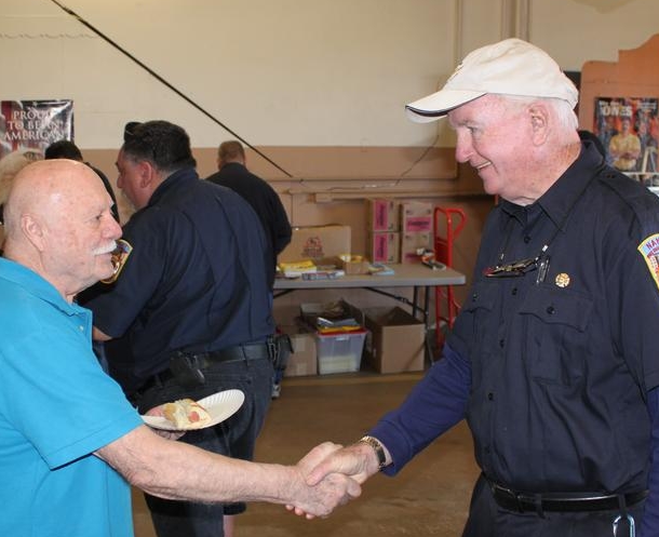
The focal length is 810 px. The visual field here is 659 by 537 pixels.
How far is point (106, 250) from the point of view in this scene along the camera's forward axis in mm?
1770

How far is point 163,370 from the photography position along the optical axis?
2795mm

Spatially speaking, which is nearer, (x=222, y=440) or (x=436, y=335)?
(x=222, y=440)

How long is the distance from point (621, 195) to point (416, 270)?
520cm

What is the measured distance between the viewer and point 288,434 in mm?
5245

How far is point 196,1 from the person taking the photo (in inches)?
282

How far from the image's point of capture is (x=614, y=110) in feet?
25.9

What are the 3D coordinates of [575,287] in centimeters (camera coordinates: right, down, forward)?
(51, 4, 169)

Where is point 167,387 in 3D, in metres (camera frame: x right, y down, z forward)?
(-0.56, 0.41, 2.78)

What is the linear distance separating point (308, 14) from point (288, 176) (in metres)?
1.47

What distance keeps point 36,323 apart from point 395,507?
9.79 feet

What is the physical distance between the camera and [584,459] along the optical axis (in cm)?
168

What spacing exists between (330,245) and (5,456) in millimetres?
5642

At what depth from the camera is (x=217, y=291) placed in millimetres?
2830

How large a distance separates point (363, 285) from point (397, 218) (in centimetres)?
116

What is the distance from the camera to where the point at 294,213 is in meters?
7.57

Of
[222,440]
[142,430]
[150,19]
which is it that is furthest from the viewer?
[150,19]

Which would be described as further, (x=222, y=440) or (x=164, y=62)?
(x=164, y=62)

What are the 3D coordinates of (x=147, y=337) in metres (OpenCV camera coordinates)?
(-0.63, 0.24, 2.81)

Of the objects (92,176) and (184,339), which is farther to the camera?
(184,339)

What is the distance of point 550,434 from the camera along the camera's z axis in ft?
5.57

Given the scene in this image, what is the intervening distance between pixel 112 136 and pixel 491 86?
5950 millimetres

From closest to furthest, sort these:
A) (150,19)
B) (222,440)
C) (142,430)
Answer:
1. (142,430)
2. (222,440)
3. (150,19)
